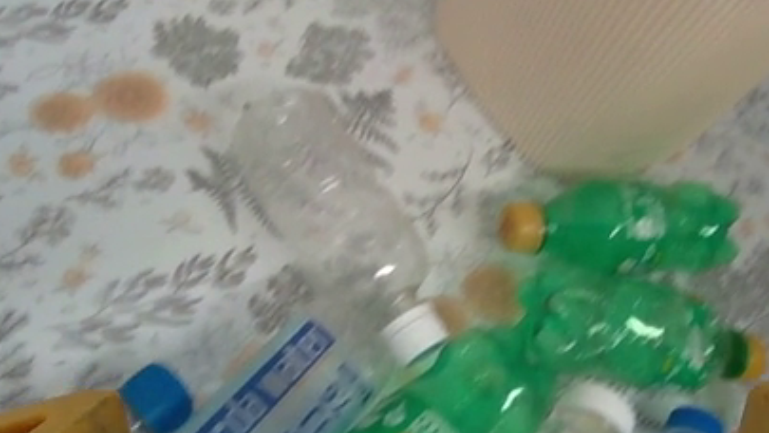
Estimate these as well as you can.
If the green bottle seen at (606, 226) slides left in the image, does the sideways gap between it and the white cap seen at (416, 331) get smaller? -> yes
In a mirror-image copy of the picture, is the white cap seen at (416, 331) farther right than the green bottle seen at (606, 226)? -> yes
